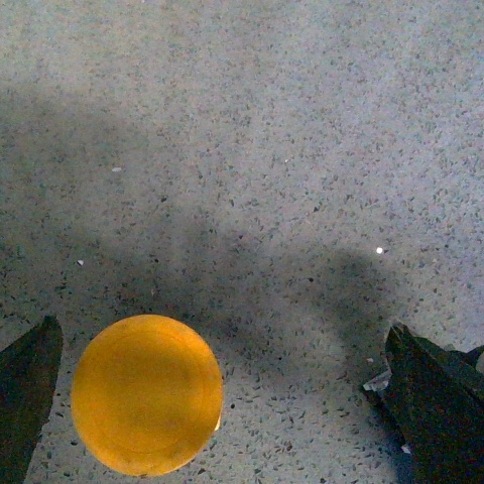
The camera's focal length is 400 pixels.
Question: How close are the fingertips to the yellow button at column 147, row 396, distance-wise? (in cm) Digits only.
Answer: 2.4

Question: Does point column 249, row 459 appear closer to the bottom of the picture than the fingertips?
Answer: yes

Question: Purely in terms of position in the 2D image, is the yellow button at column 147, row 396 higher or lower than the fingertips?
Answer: lower

